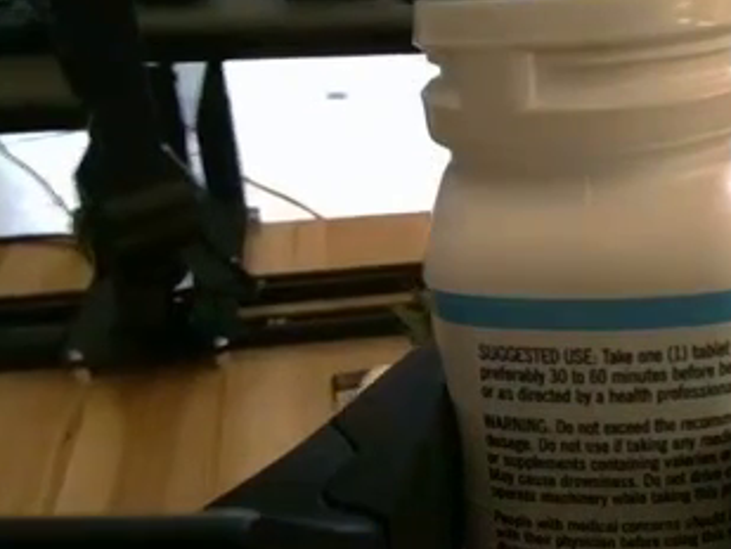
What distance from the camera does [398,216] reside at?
798 mm

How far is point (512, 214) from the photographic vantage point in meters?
0.074

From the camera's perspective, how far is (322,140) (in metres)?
2.688

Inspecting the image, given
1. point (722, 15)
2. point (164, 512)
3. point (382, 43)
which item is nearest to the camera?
point (722, 15)

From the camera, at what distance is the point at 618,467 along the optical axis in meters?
0.076

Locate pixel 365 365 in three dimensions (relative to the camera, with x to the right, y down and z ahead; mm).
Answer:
(3, 73, 640)

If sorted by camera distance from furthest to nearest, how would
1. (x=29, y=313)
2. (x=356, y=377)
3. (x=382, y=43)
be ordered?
(x=382, y=43) > (x=29, y=313) > (x=356, y=377)

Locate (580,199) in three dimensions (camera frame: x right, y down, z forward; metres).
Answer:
(0.021, -0.007, 0.071)

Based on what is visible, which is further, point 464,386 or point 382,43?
point 382,43

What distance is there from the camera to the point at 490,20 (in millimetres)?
69

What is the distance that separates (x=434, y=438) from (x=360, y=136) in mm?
2689

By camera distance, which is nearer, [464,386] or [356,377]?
[464,386]

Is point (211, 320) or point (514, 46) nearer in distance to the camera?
point (514, 46)

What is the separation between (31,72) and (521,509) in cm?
99.0

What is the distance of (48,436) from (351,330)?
0.229 m

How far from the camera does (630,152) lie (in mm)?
68

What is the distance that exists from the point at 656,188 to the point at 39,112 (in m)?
0.942

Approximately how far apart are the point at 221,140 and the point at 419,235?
1.991ft

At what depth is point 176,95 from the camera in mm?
942

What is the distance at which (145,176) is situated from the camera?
0.581m

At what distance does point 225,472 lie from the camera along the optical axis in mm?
570

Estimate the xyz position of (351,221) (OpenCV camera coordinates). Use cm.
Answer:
(-1.1, -5.5, 79.4)

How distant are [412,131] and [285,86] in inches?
23.46
